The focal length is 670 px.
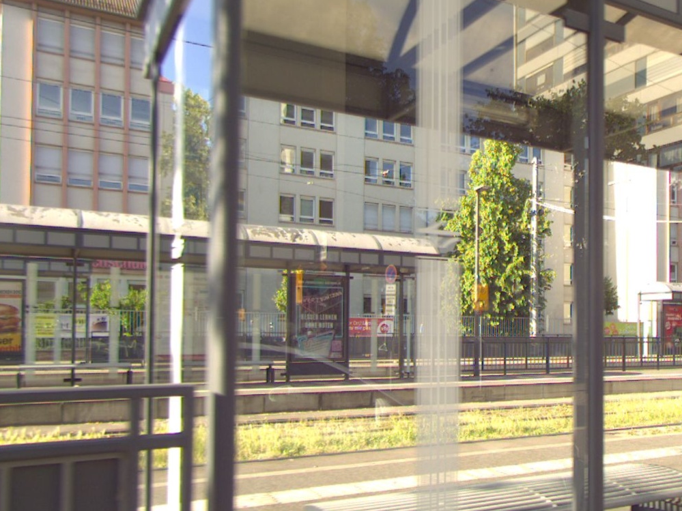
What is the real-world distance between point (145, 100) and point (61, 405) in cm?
836

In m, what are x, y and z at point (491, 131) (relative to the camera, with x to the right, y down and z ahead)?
(1.03, -0.82, 4.58)

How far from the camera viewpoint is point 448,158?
222 centimetres

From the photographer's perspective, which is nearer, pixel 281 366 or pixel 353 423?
pixel 353 423

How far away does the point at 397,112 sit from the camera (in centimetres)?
209

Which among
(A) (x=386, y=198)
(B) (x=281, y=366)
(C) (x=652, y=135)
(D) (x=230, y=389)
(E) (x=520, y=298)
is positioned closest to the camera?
(C) (x=652, y=135)

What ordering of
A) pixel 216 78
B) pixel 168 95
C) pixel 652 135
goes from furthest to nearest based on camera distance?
pixel 652 135 > pixel 168 95 > pixel 216 78

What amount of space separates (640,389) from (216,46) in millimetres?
14153

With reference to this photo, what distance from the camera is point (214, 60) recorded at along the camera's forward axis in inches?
75.7

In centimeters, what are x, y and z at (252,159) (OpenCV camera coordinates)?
(-575, -613, 4719)

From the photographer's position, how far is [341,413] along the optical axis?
10.9m

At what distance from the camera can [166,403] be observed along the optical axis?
36.0ft

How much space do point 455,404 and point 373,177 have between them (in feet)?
130

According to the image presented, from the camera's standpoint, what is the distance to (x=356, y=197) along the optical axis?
49.7 meters

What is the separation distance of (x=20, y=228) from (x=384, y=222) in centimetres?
4025

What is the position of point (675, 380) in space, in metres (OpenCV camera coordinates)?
(8.18, 2.90, 15.37)

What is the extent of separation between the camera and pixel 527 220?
142 ft

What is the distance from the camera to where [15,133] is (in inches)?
1448

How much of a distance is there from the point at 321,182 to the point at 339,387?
123 feet

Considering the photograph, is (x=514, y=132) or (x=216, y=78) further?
(x=514, y=132)

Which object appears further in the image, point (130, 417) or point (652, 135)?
point (130, 417)

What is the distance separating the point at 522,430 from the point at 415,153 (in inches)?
324

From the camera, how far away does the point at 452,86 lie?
7.50 ft
